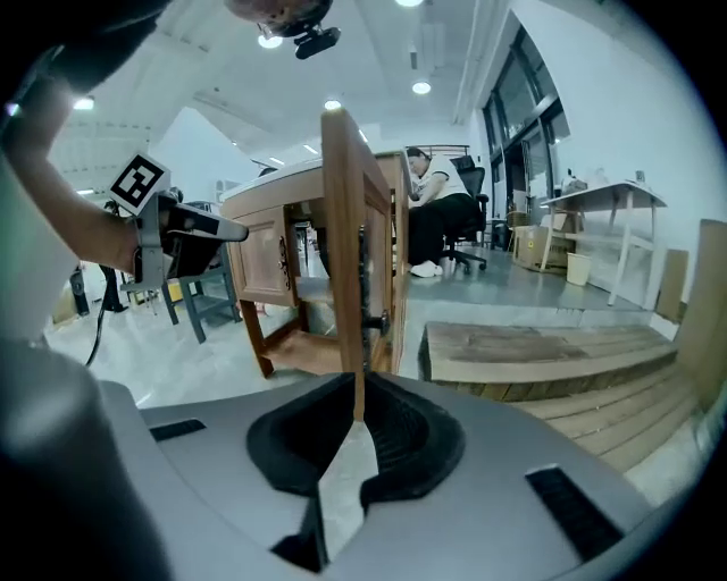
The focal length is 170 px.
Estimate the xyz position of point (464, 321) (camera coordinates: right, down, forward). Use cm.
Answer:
(42.0, 15.3, 63.8)

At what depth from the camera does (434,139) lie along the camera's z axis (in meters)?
4.56

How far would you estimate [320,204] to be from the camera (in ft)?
1.56

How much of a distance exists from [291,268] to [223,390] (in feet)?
2.11

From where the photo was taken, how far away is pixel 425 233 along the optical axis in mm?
1117

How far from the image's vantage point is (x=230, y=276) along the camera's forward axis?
1067mm

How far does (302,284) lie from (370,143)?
7.12 metres

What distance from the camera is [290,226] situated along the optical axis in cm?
43.0

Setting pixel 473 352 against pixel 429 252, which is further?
pixel 429 252

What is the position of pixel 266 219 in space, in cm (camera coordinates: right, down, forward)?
(-26.7, -18.2, 42.3)

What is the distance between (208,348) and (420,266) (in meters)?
1.50

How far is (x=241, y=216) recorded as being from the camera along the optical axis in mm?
451

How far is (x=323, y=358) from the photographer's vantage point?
2.060ft

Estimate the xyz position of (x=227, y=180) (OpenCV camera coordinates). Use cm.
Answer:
(-306.3, -236.8, 293.9)

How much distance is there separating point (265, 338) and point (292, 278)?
15.37 inches

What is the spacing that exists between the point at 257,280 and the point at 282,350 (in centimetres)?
33.8

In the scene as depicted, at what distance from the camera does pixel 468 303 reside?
0.63 meters

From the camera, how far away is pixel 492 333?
0.55m

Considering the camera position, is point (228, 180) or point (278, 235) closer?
point (278, 235)

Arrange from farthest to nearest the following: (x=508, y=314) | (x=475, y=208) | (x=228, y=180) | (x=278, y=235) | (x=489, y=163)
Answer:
(x=489, y=163)
(x=228, y=180)
(x=475, y=208)
(x=508, y=314)
(x=278, y=235)

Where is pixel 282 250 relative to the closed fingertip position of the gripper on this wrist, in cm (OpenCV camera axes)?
(-20.6, -14.5, 32.1)

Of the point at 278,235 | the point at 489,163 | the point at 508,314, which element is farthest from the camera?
the point at 489,163

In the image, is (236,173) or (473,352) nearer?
(473,352)

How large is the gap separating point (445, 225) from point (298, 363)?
4.168 feet

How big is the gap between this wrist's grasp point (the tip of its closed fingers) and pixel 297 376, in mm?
720

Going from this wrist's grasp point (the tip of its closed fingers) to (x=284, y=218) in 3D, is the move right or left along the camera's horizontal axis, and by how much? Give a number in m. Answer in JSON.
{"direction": "left", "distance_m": 0.194}

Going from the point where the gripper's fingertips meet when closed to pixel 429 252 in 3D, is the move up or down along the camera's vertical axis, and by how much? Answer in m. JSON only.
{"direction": "up", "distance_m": 0.280}
